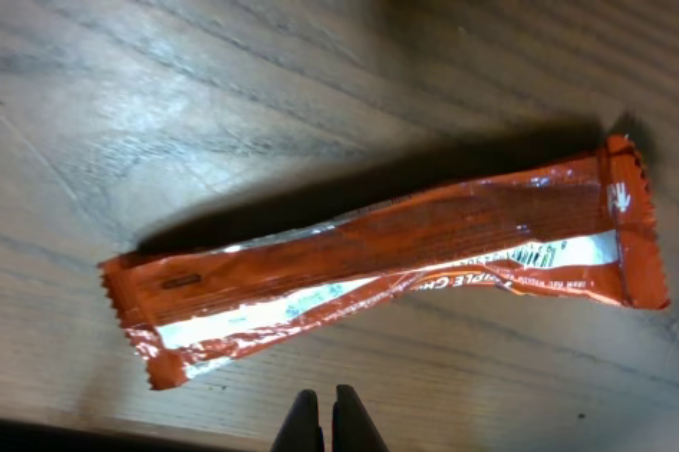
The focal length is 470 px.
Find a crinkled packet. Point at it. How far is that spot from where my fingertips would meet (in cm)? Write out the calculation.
Where the fingertips would meet: pixel (314, 427), depth ≈ 9.5 cm
Crinkled packet: pixel (541, 231), depth ≈ 13.9 cm
Forward = object depth − fingertip depth = 13.9 − 9.5 = 4.4 cm
Right of the fingertips ≈ 6.8 cm
Down from the fingertips ≈ -4.2 cm
Total distance = √(forward² + right² + down²) = √(4.4² + 6.8² + (-4.2)²) = 9.1 cm
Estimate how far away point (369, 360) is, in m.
0.21
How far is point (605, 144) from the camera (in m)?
0.14
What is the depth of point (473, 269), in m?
0.14
